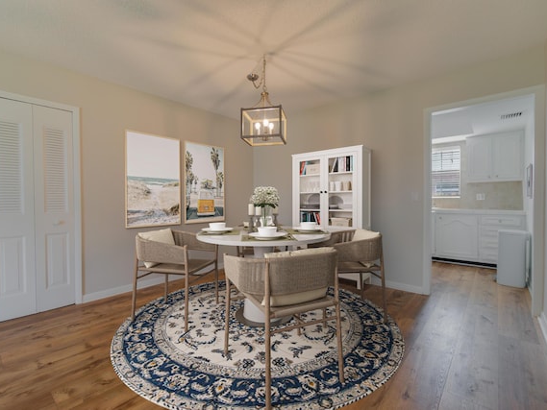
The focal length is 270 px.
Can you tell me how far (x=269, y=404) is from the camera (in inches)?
54.6

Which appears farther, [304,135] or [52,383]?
[304,135]

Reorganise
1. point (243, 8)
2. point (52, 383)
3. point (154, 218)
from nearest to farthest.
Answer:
point (52, 383), point (243, 8), point (154, 218)

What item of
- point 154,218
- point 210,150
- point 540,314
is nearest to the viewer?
point 540,314

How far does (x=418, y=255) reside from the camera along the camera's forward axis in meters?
3.29

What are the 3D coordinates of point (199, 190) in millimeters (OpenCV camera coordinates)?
(-1148, -223, 4070)

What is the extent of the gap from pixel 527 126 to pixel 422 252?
3.15 metres

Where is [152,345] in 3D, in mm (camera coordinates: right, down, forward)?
(-942, 1088, 2036)

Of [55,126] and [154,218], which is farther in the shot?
[154,218]

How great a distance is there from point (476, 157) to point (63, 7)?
6216 mm

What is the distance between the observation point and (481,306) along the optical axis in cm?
286

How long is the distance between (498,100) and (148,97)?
408 cm

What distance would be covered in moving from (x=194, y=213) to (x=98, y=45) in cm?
231

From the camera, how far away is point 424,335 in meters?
2.24

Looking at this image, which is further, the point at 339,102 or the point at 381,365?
the point at 339,102

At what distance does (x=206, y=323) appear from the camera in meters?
2.42

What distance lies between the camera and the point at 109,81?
10.2ft

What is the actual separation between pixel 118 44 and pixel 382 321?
3.50m

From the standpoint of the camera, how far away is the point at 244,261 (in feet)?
5.11

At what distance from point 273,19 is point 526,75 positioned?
8.39 feet

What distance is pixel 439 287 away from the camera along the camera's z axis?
3490 millimetres

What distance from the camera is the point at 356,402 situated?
4.84ft

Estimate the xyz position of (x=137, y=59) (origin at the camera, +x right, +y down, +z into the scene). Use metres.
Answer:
(-1.37, -1.47, 2.64)
